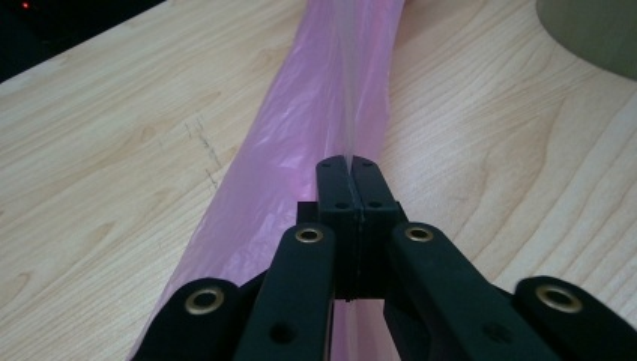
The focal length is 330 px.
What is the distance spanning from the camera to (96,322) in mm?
158

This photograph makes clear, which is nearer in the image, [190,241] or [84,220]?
[190,241]

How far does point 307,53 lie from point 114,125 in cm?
15.1

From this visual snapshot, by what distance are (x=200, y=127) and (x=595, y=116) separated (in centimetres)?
22.6

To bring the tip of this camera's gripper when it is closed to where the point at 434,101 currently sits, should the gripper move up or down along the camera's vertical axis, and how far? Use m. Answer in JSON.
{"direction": "up", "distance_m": 0.053}

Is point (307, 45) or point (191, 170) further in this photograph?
point (307, 45)

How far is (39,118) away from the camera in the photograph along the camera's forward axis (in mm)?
265

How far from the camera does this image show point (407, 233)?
0.252 feet

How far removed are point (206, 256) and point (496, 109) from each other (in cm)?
17.3

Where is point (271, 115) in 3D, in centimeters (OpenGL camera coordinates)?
(-3.0, 4.2, -21.1)

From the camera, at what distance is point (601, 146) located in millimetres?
154

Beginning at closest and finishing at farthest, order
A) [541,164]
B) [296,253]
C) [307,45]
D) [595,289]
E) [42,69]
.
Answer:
[296,253] < [595,289] < [541,164] < [307,45] < [42,69]

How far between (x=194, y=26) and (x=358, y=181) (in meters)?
0.274

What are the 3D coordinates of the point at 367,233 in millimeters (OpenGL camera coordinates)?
(13, -14, -84)

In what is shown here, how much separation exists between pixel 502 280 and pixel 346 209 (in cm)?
9.0

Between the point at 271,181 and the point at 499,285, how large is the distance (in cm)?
12.1

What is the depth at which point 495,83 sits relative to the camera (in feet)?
0.613

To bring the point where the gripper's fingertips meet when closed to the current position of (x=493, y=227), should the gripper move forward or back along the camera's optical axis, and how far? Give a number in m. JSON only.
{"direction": "forward", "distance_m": 0.031}

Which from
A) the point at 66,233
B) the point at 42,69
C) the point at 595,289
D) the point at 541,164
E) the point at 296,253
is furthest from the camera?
the point at 42,69

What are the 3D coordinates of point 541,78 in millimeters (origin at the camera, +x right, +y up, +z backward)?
(126, 57, -182)

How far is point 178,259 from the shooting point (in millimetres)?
168

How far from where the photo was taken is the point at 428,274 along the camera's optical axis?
62mm

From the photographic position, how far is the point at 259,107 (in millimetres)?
218

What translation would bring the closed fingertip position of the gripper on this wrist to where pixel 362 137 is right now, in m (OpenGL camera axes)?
(0.015, 0.031, -0.066)

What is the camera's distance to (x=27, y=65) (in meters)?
1.100

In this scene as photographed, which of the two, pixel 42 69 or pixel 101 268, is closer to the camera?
pixel 101 268

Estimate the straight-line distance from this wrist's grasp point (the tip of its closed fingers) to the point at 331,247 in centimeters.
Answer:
4.3
